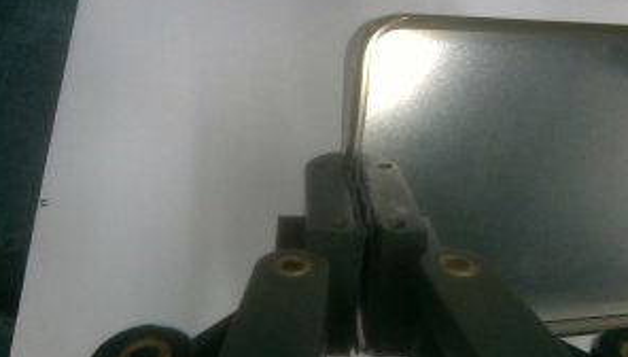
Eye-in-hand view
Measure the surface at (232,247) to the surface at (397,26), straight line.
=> 0.115 m
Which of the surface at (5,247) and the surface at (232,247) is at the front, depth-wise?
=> The surface at (232,247)
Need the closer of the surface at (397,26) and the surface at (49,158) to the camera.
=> The surface at (397,26)
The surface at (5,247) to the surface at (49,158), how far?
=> 0.104 m
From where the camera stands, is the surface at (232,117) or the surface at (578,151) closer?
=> The surface at (578,151)
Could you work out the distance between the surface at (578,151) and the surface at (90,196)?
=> 0.160 m
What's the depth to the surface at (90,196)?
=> 0.171 m
